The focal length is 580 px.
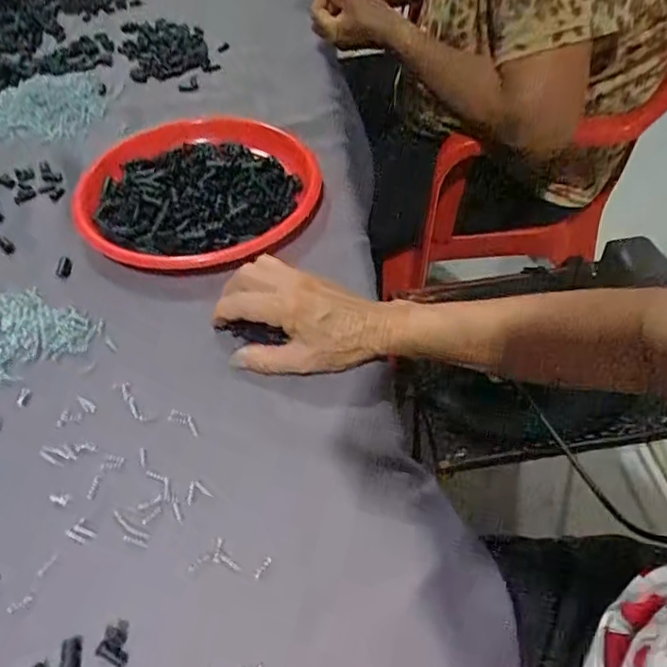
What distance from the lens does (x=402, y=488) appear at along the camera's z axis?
36.9cm

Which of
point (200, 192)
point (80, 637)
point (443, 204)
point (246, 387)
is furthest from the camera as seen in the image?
point (443, 204)

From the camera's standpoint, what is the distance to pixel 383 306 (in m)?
0.41

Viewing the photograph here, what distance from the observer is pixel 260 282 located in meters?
0.43

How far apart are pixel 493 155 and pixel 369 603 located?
0.50m

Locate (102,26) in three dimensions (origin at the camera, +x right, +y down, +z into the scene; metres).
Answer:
(-0.320, -0.425, 0.810)

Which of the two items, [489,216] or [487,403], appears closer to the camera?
[487,403]

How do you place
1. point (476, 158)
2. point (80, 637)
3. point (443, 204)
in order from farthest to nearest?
point (443, 204) > point (476, 158) > point (80, 637)

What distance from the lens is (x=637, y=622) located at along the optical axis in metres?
0.36

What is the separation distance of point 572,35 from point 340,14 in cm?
26.6

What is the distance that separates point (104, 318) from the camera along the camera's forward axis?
0.47 meters

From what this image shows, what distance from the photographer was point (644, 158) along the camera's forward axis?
0.68 m

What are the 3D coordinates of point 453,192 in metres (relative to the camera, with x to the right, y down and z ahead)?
(0.143, -0.169, 0.698)

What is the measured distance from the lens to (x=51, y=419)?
1.346 feet

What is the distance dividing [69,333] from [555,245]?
0.64 meters

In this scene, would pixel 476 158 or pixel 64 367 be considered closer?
pixel 64 367

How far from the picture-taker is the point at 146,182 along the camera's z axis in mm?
536

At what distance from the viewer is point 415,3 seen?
2.515 feet

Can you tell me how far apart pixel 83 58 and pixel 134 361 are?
1.735ft

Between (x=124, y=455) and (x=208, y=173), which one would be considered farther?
(x=208, y=173)

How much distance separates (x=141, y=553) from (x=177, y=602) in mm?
38

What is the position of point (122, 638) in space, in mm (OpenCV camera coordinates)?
(-115, 166, 318)

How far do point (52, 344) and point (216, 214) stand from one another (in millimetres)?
172
